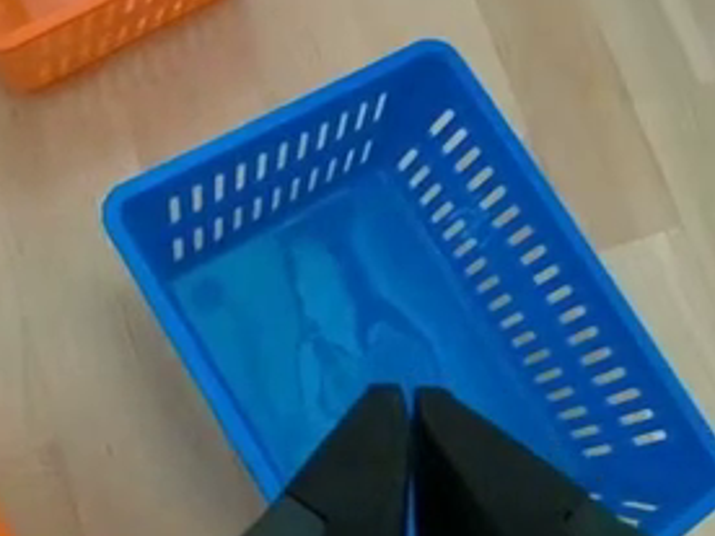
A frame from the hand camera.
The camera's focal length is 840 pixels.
Input: How much farther off is the spot at (703, 236) than the spot at (270, 301) in cm?
Output: Roughly 4.8 cm.
Input: Depth reading at the spot at (641, 185) in cm?
Output: Roughly 31.5 cm.
Input: Can you tell how far the spot at (617, 11) is from the camera in cm?
Output: Roughly 33.6 cm.
Input: The spot at (120, 366) — depth in cm?
Output: Roughly 24.9 cm.
